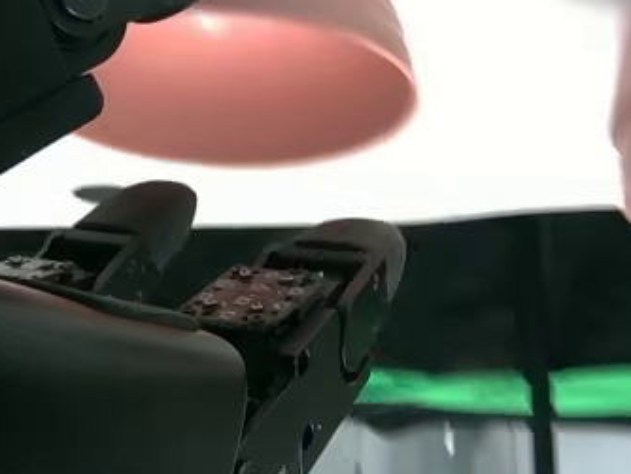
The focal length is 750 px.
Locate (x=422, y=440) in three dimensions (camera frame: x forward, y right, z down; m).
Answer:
(2.212, 0.301, 0.577)

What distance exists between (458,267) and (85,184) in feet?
1.873

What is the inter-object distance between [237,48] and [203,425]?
0.619 feet

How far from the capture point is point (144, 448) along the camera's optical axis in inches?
3.12

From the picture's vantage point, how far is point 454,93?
14.39 inches

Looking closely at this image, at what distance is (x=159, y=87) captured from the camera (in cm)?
23.8

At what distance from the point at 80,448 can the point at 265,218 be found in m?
0.517

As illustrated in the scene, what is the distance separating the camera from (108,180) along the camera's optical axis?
1.643 ft

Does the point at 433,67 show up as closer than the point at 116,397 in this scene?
No

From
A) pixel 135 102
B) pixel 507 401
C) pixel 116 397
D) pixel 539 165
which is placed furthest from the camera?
pixel 507 401

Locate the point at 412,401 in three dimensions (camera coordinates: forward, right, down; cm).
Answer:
(107.8, 13.4, 22.7)

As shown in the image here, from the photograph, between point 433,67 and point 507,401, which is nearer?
point 433,67

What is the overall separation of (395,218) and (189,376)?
1.693 feet

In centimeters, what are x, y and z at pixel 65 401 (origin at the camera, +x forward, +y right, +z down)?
(7.1, -2.4, 1.6)

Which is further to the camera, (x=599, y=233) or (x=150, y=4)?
(x=599, y=233)

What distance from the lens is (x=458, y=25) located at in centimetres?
30.1

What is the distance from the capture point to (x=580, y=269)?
3.063 feet

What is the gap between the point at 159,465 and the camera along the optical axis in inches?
3.20

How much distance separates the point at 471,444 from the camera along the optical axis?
2219 millimetres

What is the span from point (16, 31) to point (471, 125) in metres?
0.347

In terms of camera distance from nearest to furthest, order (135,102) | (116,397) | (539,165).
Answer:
1. (116,397)
2. (135,102)
3. (539,165)

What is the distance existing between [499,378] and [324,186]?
0.545 m

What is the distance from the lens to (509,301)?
0.950m
